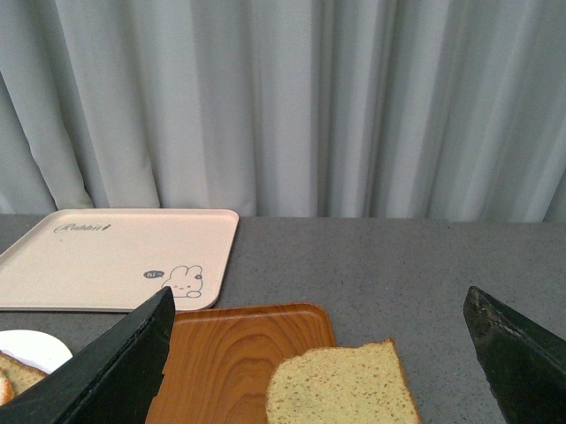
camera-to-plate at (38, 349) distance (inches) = 15.8
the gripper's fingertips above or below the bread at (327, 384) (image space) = above
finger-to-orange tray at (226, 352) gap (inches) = 14.2
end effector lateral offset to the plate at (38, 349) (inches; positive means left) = +11.4
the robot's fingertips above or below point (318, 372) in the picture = above
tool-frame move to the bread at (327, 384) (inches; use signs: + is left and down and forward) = [-1.4, +10.1, +5.7]
